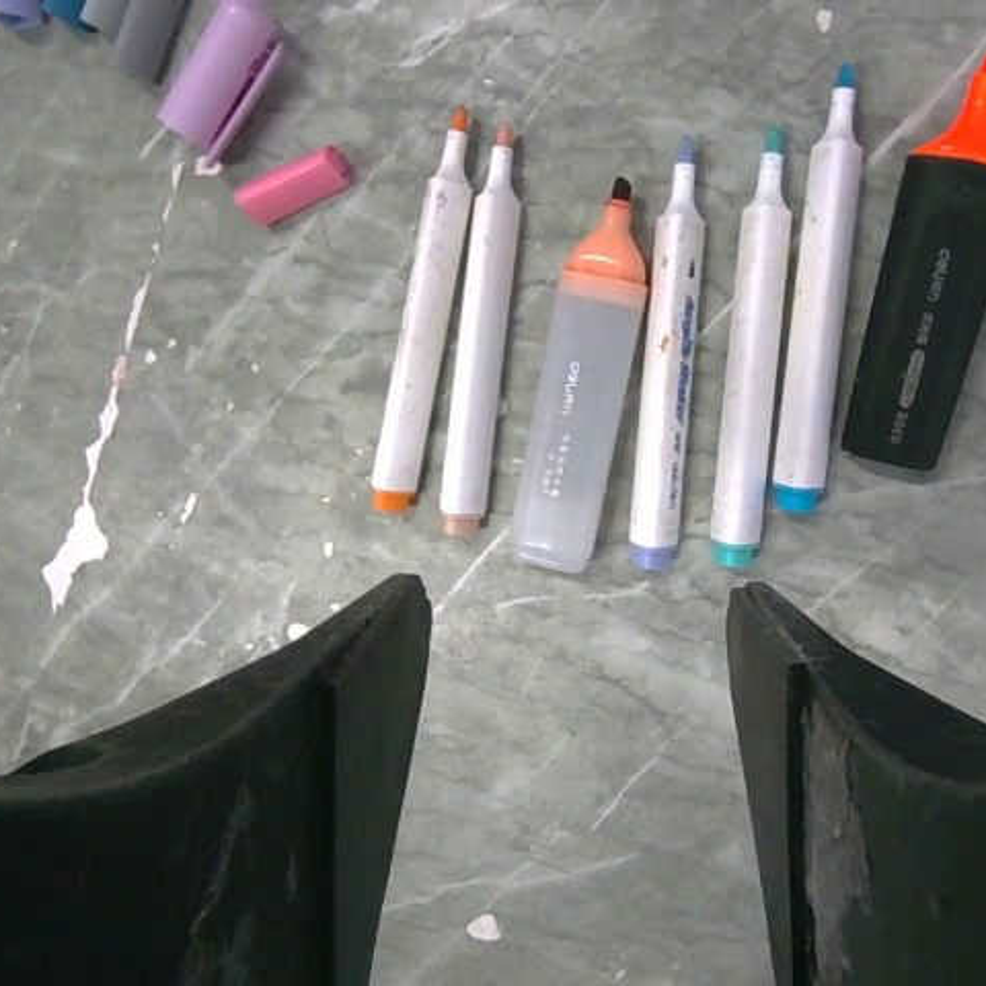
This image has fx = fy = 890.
What's the along-axis gap between the gripper tips and the pink cap @ <290, 183>? Use a full sentence.
Along the gripper's pointing direction, the pink cap @ <290, 183> lies ahead of the fingertips by 14.1 centimetres.
how far from the black marker are the gripper tips right now
Use a full sentence.
The distance from the fingertips to the black marker is 12.3 centimetres.
State the distance between the gripper fingertips and the purple cap @ <222, 66>. Use a full sentence.
Measured at the fingertips, my distance to the purple cap @ <222, 66> is 18.4 centimetres.
Camera view: the pink cap @ <290, 183> left or right of the gripper? Use a full sentence.
The lateral correction needed for the pink cap @ <290, 183> is to the left.
